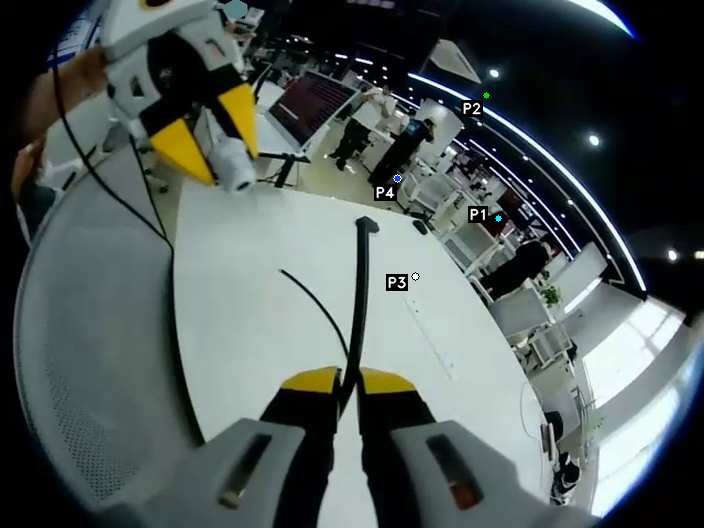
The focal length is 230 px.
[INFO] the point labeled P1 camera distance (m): 2.12
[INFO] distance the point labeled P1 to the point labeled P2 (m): 3.17
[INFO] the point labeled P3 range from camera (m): 0.79
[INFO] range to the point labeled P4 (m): 3.90
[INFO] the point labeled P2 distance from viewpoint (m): 3.04
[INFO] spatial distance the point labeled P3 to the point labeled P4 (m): 3.55
